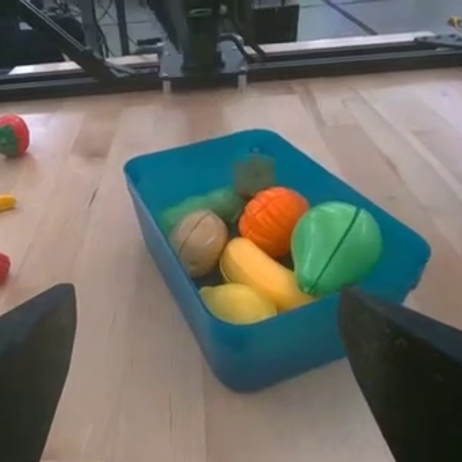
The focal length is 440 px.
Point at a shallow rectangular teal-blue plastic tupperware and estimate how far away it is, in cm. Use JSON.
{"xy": [263, 352], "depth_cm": 21.7}
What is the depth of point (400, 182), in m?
0.411
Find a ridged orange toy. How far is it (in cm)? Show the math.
Position in the image: (278, 207)
Edge pixels: (259, 246), (286, 188)
Span in the image = √((286 − 259)² + (246 − 188)²) = 64 px
Real span ≈ 4.6 cm
Distance from the camera = focal length × real span / span in the image = 440 × 4.6 / 64 = 31.6 cm
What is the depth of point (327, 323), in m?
0.218
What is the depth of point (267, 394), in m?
0.250
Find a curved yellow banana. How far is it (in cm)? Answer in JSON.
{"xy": [247, 266], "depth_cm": 28.9}
